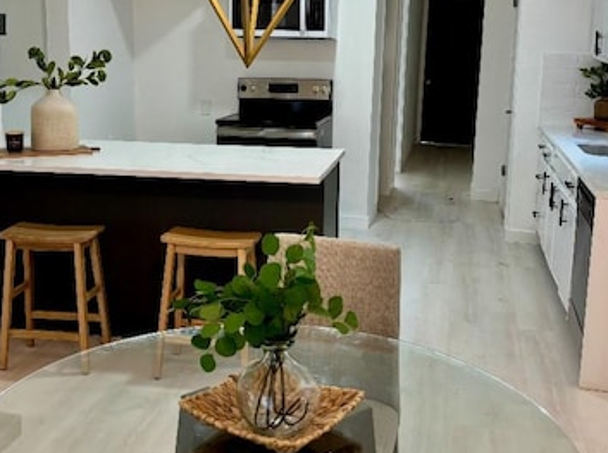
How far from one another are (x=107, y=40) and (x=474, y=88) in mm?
6084

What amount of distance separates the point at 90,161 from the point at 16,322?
37.7 inches

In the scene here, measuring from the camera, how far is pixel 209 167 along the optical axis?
11.1 ft

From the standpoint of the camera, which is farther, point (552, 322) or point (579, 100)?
point (579, 100)

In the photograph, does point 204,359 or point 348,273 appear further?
point 348,273

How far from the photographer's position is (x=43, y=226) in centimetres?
355

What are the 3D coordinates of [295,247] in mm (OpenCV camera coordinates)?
(-17, 38, 1533)

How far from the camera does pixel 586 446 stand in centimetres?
304

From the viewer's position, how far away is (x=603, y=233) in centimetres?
333

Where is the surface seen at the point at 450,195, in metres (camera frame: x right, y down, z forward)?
(1.35, -0.29, 7.35)

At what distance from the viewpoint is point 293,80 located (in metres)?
5.77

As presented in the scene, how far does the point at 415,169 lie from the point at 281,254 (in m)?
6.32

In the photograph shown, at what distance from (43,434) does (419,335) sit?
2445 mm

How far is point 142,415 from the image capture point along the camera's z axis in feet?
6.57

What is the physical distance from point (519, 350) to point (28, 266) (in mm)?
2332

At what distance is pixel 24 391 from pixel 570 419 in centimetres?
216

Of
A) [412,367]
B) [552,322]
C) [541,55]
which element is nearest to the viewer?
[412,367]

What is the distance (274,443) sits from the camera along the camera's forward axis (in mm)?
1574

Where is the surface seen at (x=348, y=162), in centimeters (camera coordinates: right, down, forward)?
(33, -48, 588)

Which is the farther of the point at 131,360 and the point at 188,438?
the point at 131,360

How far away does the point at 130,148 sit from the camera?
12.7 ft

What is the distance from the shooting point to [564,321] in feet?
14.0

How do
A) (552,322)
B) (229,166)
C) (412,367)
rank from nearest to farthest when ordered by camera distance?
(412,367)
(229,166)
(552,322)
